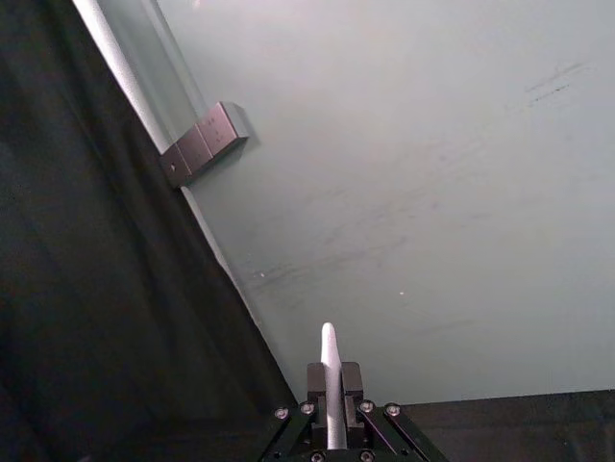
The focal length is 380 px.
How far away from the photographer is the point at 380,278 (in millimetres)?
777

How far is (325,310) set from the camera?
873mm

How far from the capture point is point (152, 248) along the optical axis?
0.932m

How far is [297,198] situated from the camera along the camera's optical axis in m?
0.824

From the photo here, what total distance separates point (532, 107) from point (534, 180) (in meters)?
0.111

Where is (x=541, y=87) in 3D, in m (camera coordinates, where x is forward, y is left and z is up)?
(0.550, -0.344, 0.212)

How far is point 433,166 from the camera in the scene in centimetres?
66.0

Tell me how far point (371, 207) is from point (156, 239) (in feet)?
1.780

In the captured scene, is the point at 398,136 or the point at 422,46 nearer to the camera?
the point at 422,46

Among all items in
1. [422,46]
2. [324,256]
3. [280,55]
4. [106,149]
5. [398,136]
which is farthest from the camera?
[106,149]

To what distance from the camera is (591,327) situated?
1.996ft

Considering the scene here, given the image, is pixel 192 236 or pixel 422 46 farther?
pixel 192 236

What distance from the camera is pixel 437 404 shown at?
1.399 ft

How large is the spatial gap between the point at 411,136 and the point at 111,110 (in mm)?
737

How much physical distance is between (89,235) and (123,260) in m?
0.093

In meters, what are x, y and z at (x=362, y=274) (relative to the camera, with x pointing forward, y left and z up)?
(0.795, -0.117, -0.090)

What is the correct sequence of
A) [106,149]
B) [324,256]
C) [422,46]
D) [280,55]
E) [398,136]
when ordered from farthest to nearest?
[106,149], [324,256], [280,55], [398,136], [422,46]

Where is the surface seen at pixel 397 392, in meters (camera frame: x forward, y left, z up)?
(0.837, -0.201, -0.356)

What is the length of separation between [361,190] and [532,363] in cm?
44.0

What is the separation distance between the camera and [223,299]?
0.958 meters

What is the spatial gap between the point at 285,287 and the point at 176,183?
15.03 inches

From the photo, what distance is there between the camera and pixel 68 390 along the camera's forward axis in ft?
2.593

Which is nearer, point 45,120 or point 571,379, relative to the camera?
point 571,379
